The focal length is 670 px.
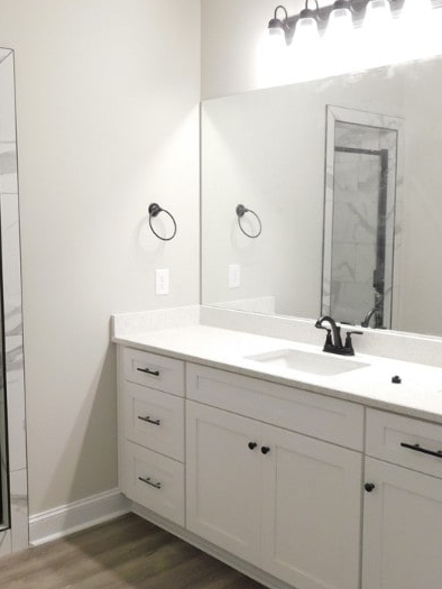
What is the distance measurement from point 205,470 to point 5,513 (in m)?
0.90

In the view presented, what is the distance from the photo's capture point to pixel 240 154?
3158 mm

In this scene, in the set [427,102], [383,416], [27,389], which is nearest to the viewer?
[383,416]

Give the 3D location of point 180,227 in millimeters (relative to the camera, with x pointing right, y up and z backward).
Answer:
(-201, 331, -3292)

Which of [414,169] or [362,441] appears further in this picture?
[414,169]

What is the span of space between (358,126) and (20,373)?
1694mm

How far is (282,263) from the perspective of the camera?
3.00 meters

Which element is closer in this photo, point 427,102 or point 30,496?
point 427,102

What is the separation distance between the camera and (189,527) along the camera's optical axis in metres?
2.76

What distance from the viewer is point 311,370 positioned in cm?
273

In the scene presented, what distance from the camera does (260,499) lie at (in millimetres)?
2426

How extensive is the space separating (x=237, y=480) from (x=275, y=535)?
0.24 meters

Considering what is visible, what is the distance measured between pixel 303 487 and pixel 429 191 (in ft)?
3.70

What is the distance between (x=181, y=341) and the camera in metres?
2.94

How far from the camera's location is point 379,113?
2.55 m

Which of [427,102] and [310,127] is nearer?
[427,102]

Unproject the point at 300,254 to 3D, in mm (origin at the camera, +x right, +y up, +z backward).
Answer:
(344, 176, -2932)

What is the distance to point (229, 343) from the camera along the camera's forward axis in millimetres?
2906

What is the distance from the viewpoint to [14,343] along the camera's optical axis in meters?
2.75

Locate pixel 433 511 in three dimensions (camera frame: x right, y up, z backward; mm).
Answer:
(597, -608, -1901)

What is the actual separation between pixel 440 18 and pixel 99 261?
65.8 inches

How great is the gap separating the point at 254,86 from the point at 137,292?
1086 mm

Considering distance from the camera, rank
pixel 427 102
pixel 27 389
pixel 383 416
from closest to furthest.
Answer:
pixel 383 416, pixel 427 102, pixel 27 389
